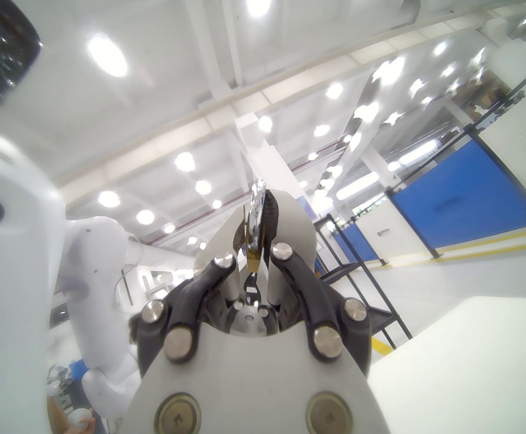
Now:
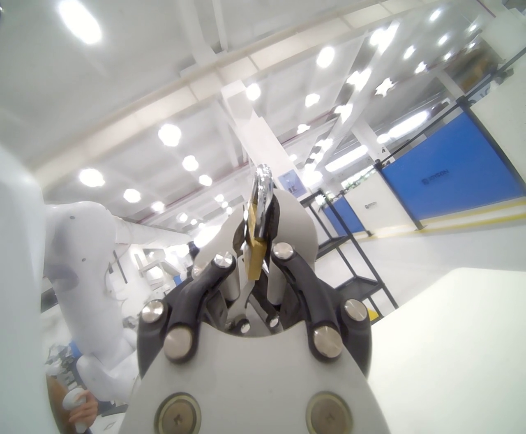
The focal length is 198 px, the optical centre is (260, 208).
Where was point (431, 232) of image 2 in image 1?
[447, 261]
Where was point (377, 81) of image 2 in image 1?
[385, 112]
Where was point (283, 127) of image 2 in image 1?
[294, 155]
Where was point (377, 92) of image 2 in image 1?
[385, 121]
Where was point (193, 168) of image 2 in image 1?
[205, 192]
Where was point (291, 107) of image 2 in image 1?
[301, 136]
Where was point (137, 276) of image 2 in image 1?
[143, 299]
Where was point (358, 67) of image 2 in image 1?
[366, 99]
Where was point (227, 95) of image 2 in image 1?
[240, 126]
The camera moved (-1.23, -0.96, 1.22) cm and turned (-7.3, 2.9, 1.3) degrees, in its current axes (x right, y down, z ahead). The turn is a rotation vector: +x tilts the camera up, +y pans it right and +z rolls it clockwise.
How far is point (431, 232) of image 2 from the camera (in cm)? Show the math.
Same point in image 1: (447, 261)
Lens distortion: too large to triangulate
Depth ≈ 234.4 cm
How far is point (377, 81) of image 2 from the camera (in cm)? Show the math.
Same point in image 1: (385, 112)
Lens distortion: too large to triangulate
Depth ≈ 402.7 cm
